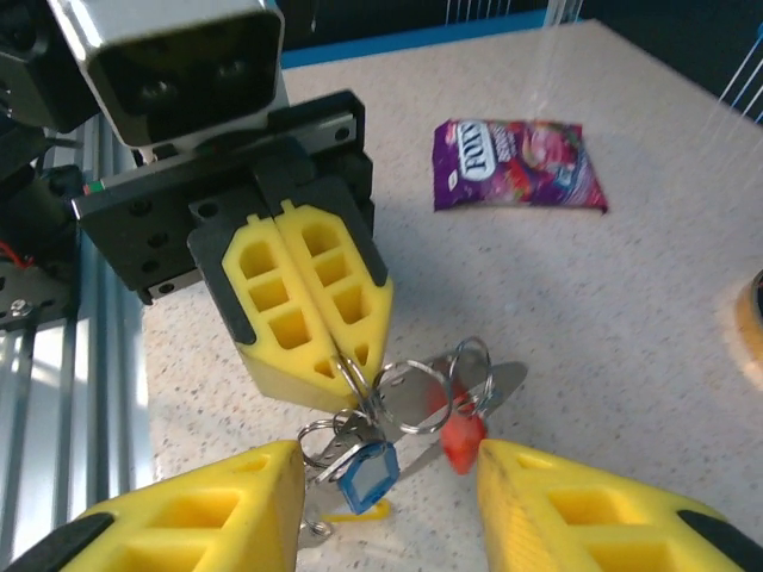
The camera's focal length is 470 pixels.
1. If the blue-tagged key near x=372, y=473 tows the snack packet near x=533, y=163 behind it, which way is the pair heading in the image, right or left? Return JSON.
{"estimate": "left"}
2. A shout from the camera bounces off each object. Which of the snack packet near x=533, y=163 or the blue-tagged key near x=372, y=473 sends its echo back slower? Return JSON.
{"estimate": "the snack packet"}
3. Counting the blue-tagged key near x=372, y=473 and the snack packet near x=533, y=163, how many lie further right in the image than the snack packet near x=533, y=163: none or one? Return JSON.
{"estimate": "none"}
